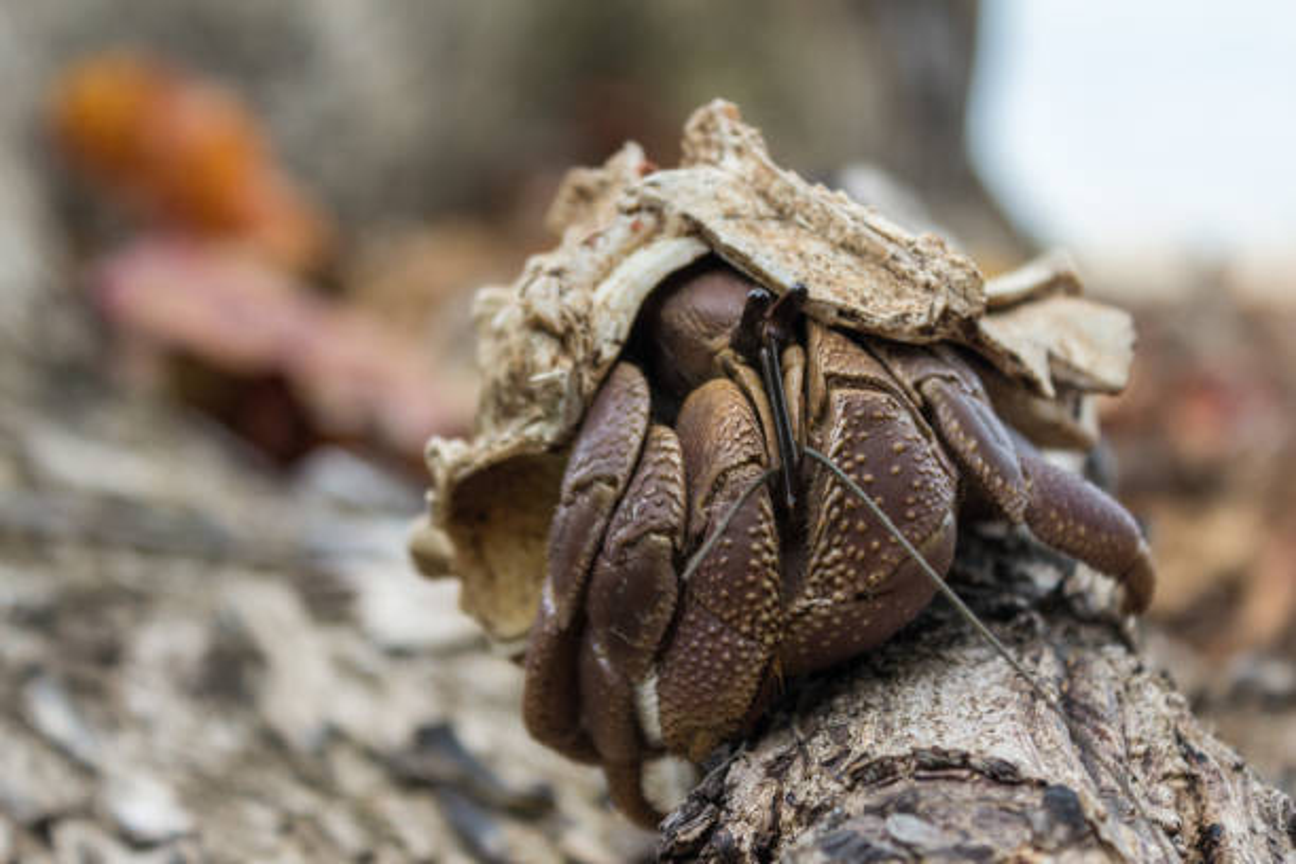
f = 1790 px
Input: Can you estimate how far the hermit crab at (750, 445) is from the point at (860, 524)? Reply in plain English.
Output: The segment joining the point at (860, 524) and the hermit crab at (750, 445) has a length of 0.012m.
Input: Can you estimate how far the point at (407, 740) is from the crab shell at (774, 253)? Reply in plain English.
Output: The segment joining the crab shell at (774, 253) and the point at (407, 740) has a length of 0.104m.
Input: Can you estimate how far the point at (928, 666) is from the point at (831, 738)? Reply in plain English.
Output: The segment joining the point at (831, 738) and the point at (928, 666) has a length of 0.012m.
